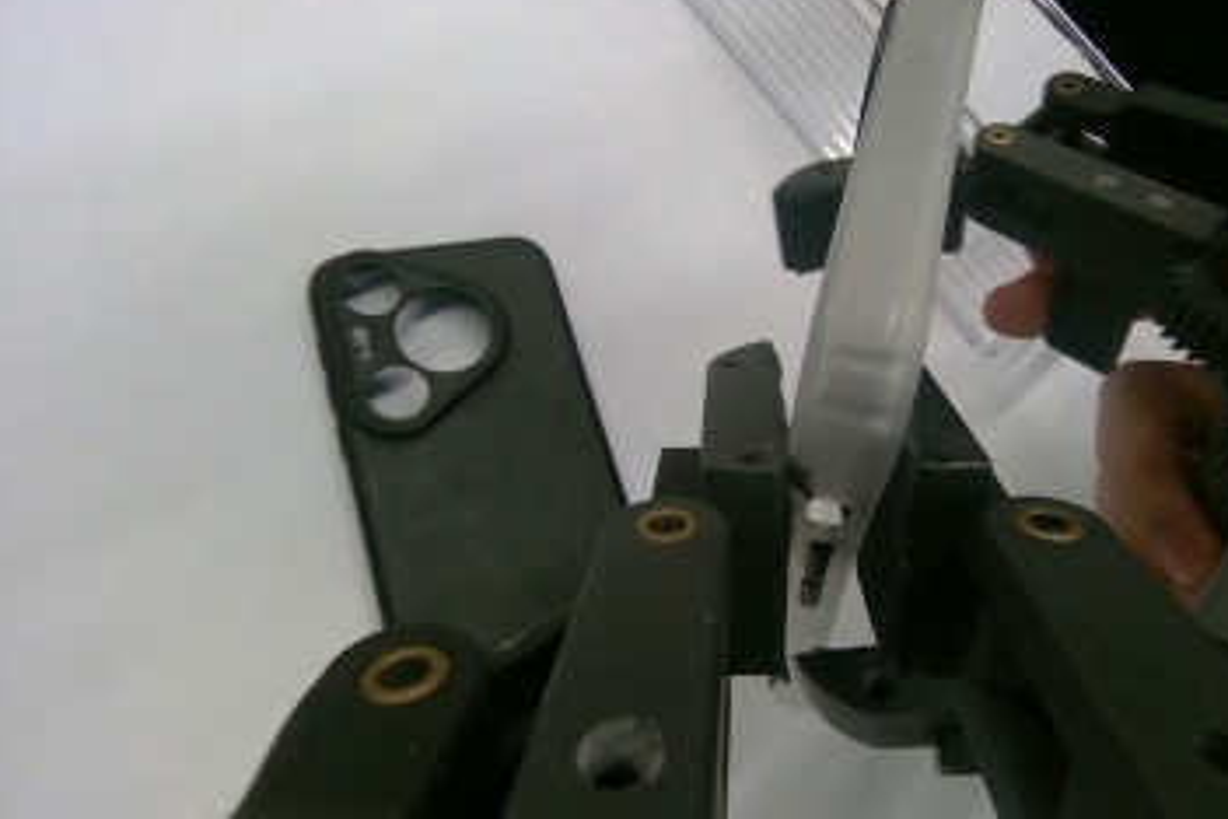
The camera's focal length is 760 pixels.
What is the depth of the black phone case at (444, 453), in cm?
22.3
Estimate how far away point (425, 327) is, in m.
0.25
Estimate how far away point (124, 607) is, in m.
0.20
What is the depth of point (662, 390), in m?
0.27
